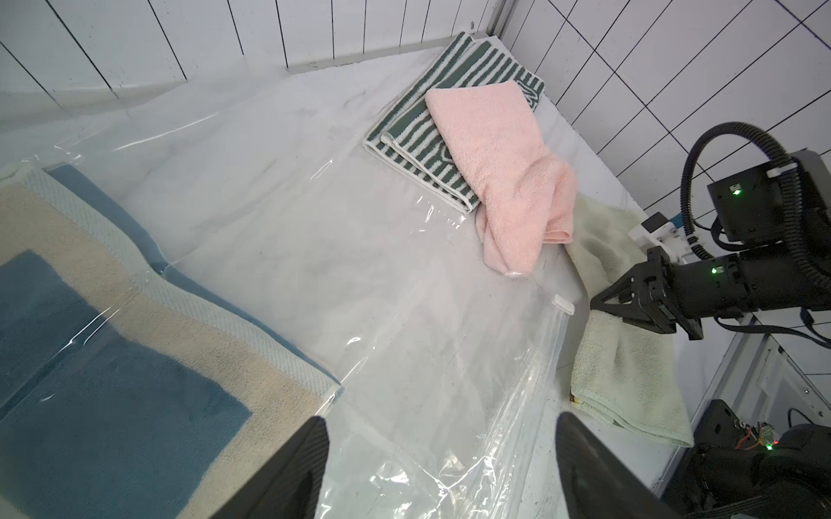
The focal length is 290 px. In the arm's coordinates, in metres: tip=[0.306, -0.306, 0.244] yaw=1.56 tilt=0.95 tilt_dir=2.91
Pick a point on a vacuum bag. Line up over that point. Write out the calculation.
Vacuum bag: pixel (404, 337)
Going straight down, the gripper lands at: (359, 415)
Error right in the image ≈ 0.043 m
Error up in the image ≈ 0.072 m
Image right, in the arm's axes = (cos(yaw), sin(yaw)) = (cos(1.56), sin(1.56)) = (0.011, 1.000)
Image up, in the arm's axes = (-sin(yaw), cos(yaw)) = (-1.000, 0.011)
Move = error right · image right + error up · image up = 0.043 · (0.011, 1.000) + 0.072 · (-1.000, 0.011) = (-0.072, 0.044) m
New position = tip + move = (0.306, -0.306) + (-0.072, 0.044) = (0.234, -0.262) m
Length of the move = √((-0.072)² + 0.044²) = 0.084 m
Lined up before the move (within 0.02 m)? 0.084 ≥ 0.02, so no
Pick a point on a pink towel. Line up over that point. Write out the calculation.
Pink towel: pixel (499, 157)
Going straight down, the gripper lands at: (359, 415)
Error right in the image ≈ 0.172 m
Error up in the image ≈ 0.321 m
Image right, in the arm's axes = (cos(yaw), sin(yaw)) = (cos(1.56), sin(1.56)) = (0.011, 1.000)
Image up, in the arm's axes = (-sin(yaw), cos(yaw)) = (-1.000, 0.011)
Move = error right · image right + error up · image up = 0.172 · (0.011, 1.000) + 0.321 · (-1.000, 0.011) = (-0.319, 0.176) m
New position = tip + move = (0.306, -0.306) + (-0.319, 0.176) = (-0.013, -0.130) m
Length of the move = √((-0.319)² + 0.176²) = 0.364 m
Lined up before the move (within 0.02 m)? 0.364 ≥ 0.02, so no
